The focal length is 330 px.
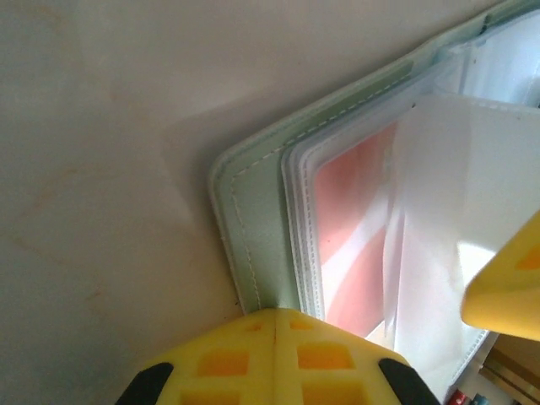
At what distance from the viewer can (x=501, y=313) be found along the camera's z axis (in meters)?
0.069

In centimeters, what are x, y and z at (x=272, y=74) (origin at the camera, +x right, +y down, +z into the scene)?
(0.0, -2.4, 6.3)

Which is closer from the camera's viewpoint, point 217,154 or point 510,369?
point 217,154

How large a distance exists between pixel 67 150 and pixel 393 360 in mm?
66

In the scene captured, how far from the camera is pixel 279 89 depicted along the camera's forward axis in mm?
65

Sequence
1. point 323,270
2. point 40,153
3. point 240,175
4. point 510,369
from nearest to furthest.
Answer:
point 40,153
point 240,175
point 323,270
point 510,369

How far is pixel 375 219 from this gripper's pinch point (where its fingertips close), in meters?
0.043

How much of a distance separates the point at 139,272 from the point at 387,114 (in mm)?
68

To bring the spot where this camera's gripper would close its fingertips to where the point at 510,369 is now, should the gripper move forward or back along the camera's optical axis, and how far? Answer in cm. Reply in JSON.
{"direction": "forward", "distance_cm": 80.3}

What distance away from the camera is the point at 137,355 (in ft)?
0.232

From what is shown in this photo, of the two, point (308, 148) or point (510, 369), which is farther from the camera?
point (510, 369)

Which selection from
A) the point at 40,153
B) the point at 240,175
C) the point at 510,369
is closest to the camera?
the point at 40,153

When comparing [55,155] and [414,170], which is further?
[414,170]

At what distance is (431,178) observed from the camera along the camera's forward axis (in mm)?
100

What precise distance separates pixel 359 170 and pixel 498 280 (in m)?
0.038

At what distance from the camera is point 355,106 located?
0.078 metres

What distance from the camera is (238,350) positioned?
70 millimetres

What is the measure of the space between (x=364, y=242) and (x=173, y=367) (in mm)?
64

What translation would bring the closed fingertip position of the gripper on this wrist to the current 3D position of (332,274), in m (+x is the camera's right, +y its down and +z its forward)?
(0.016, -0.014, 0.002)

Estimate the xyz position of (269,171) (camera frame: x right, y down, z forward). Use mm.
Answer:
(0, -6, 69)

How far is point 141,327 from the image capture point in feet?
0.223

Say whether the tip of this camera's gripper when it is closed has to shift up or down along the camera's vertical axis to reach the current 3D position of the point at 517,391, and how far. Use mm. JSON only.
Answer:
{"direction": "down", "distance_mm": 476}

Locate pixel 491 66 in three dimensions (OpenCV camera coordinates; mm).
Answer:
(76, -47, 113)

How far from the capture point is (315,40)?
66mm

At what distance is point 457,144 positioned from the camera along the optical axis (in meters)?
0.096
